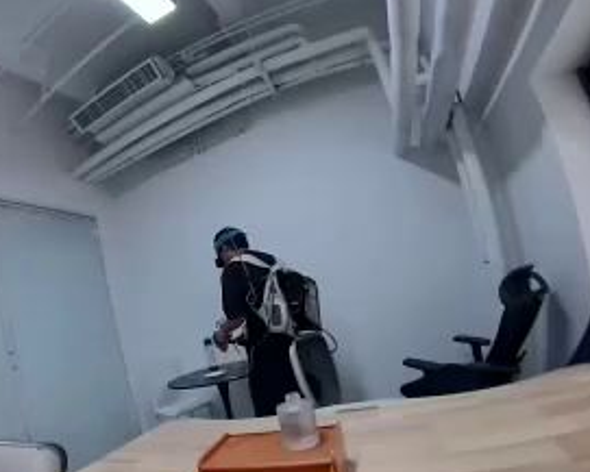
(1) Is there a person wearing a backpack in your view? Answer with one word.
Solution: Yes
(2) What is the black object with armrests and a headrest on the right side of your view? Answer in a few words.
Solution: An office chair
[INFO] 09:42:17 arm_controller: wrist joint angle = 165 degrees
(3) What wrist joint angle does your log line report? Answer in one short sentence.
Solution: The wrist joint angle is 165 degrees.
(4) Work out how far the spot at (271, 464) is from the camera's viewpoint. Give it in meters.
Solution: 0.4 metres.
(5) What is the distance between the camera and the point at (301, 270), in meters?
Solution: 2.6 metres.
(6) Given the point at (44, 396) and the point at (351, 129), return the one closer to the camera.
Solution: The point at (44, 396).
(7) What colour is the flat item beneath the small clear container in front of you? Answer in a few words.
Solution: Orange
